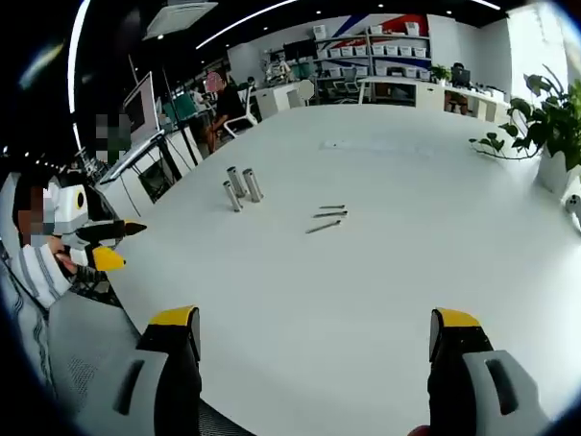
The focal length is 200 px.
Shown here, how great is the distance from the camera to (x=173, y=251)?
340 millimetres

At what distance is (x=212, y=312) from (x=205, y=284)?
50 millimetres

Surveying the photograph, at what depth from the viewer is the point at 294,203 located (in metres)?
0.359

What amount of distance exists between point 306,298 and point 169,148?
2.089 m

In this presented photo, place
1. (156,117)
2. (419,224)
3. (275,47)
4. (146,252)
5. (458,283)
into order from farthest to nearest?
(275,47) → (156,117) → (146,252) → (419,224) → (458,283)

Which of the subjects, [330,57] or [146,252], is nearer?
[146,252]

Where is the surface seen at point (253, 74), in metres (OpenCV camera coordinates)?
(-1.082, -3.869, 4.450)

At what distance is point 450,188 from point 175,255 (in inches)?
20.77

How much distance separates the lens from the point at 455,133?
474 millimetres

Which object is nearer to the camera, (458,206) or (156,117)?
(458,206)

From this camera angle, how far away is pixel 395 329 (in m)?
0.163

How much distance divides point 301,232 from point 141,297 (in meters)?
0.307

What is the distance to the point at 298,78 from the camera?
3403 mm

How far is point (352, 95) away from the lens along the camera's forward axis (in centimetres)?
389.2

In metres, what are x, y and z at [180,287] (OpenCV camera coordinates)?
(-0.174, 0.107, 0.271)

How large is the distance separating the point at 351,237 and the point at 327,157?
0.864 ft

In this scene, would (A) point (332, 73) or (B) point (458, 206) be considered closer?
(B) point (458, 206)

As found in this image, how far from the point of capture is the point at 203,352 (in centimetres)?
18.7

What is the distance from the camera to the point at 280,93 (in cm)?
302.7

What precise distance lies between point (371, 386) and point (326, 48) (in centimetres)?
571.3

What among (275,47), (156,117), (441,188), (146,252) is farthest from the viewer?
(275,47)

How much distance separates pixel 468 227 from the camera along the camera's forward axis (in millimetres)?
222

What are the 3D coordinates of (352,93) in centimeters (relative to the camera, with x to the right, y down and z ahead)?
(136.6, -284.9, 386.3)
